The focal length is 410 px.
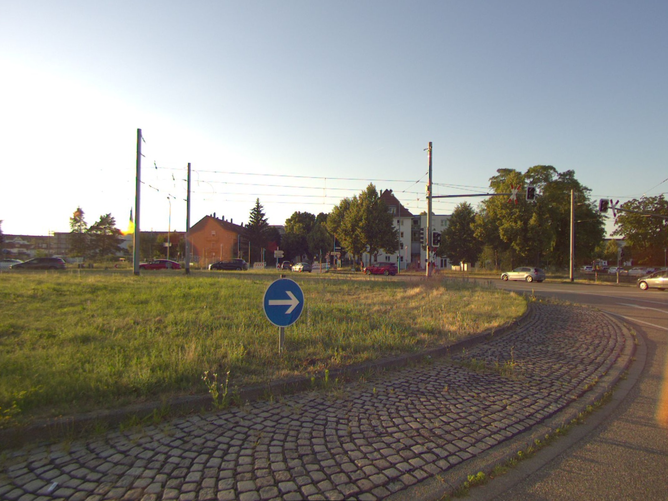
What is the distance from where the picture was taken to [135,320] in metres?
6.91

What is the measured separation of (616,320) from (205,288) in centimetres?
1067

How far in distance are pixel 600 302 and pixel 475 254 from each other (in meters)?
46.3

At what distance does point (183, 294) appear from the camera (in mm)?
10369

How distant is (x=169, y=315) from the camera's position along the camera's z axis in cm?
716

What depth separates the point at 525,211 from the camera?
44.2 meters

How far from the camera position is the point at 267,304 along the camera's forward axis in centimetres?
512

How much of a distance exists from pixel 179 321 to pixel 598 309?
11.6 m

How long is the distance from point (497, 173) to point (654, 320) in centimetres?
4625

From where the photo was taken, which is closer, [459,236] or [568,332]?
[568,332]

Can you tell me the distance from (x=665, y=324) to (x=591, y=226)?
57.9 m

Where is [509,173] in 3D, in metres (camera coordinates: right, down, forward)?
(19.79, -8.35, 46.36)

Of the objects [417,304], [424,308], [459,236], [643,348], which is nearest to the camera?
[643,348]

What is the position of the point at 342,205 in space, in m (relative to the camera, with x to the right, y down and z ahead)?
(1.40, -7.21, 68.96)

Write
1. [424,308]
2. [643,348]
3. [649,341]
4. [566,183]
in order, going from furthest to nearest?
[566,183] → [424,308] → [649,341] → [643,348]

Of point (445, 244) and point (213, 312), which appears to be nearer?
point (213, 312)

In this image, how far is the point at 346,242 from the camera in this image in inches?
2427

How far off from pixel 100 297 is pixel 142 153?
1863 cm

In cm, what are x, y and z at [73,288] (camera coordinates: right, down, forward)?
(-726, 102, 1139)

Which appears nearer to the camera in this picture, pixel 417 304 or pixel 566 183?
pixel 417 304

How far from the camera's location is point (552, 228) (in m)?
49.6

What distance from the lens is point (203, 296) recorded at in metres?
10.2

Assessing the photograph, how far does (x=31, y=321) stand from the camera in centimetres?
667
